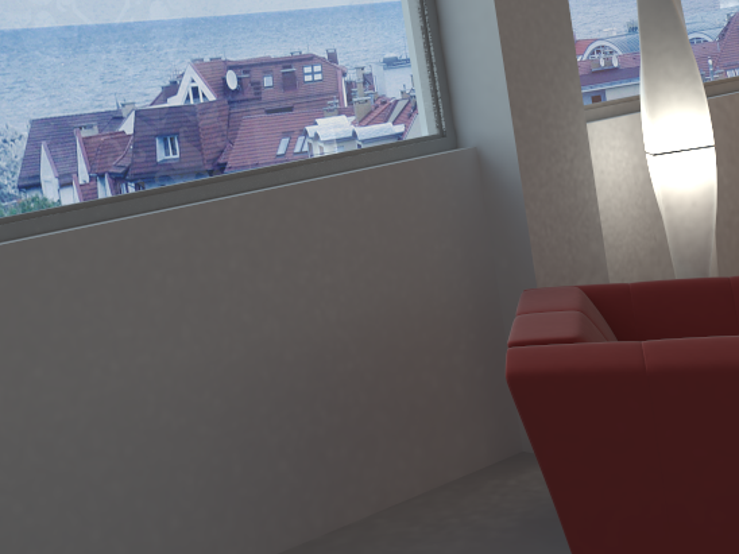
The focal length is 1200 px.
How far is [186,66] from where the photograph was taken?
3.93 meters

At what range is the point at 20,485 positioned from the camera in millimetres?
3448

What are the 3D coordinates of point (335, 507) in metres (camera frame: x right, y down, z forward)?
(-0.12, 0.79, 4.19)

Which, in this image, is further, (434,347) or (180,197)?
(434,347)

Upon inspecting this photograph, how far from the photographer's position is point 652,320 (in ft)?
12.9

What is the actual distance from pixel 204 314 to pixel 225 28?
990mm

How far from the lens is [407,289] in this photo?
4.39 metres

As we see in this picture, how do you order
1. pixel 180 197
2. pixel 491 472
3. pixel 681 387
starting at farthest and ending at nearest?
pixel 491 472 → pixel 180 197 → pixel 681 387

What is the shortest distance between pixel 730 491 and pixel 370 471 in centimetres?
149

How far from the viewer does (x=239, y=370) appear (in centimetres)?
393

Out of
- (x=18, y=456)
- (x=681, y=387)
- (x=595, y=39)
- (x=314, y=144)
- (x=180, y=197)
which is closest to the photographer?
(x=681, y=387)

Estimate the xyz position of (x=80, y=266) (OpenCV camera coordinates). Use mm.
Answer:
(-873, -31, 3554)

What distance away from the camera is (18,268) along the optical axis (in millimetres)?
3427

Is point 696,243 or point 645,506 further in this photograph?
point 696,243

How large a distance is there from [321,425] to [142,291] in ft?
2.77

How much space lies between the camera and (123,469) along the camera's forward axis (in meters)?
3.66

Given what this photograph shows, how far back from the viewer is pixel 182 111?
3.92 meters

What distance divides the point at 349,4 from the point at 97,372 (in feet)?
5.52

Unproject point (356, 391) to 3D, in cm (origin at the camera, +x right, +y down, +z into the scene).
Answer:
(-5, 40, 424)

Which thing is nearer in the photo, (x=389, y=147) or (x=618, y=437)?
(x=618, y=437)

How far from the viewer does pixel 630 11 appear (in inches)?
211

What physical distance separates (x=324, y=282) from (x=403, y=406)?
58cm

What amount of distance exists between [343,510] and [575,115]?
1735 millimetres
